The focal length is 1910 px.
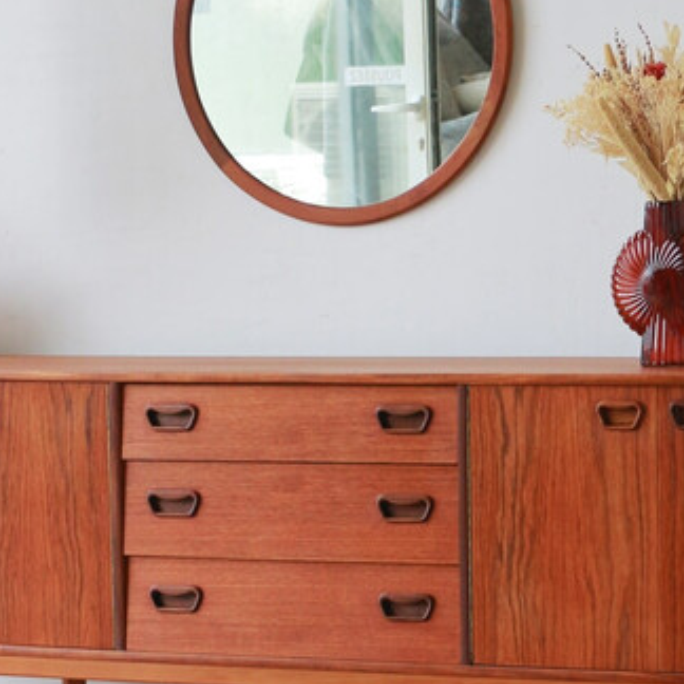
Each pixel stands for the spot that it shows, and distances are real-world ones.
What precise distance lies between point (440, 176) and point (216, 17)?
527mm

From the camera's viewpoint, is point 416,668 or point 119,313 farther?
point 119,313

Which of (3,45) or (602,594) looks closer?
(602,594)

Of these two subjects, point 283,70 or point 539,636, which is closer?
point 539,636

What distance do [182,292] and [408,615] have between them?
90 cm

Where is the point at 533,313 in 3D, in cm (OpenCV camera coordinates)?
(34, -5, 338)

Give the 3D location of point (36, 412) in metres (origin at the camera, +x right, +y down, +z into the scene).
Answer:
(-0.51, 0.12, 3.18)

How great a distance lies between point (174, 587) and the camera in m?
3.12

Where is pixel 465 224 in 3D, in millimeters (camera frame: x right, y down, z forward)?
(220, -209, 3413)

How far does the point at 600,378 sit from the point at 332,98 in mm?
871

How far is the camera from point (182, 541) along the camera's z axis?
3.11 metres

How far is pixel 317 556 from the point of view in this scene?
3035mm

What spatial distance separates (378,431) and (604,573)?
41cm

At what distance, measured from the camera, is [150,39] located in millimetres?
3604

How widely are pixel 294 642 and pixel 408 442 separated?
38cm

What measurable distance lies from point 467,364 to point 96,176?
918mm

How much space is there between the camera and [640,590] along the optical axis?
286 centimetres

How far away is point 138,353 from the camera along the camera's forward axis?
3.62 meters

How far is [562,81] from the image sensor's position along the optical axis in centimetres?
335

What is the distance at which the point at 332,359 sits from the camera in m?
3.34

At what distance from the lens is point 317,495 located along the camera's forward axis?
3.03 meters
